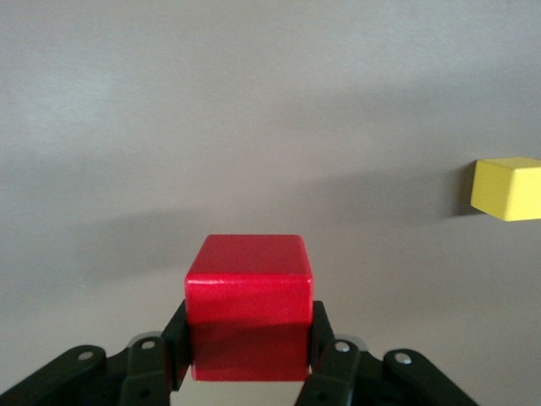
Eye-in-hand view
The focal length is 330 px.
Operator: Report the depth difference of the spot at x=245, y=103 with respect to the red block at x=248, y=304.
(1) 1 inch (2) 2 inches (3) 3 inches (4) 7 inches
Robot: (4)
